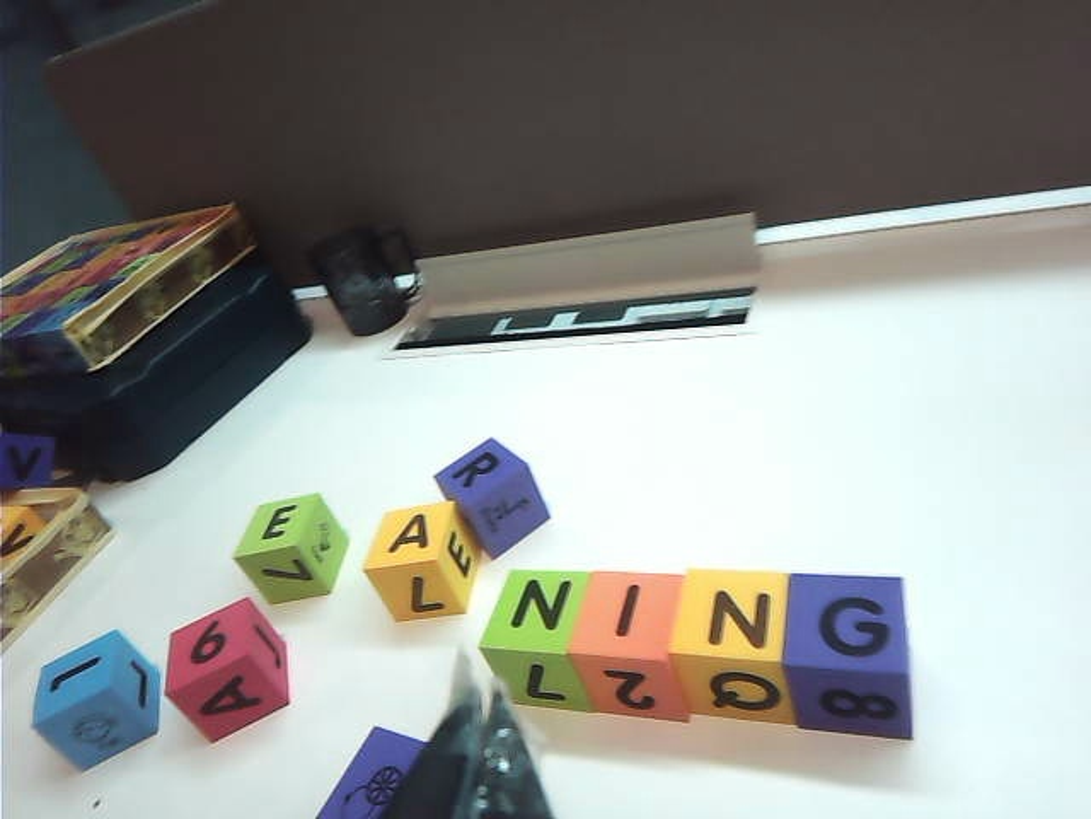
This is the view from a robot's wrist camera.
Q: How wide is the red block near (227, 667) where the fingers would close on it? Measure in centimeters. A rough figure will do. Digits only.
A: 8
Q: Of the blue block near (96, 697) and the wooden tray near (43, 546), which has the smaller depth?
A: blue block
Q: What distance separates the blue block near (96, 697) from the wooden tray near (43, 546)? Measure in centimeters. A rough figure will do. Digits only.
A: 24
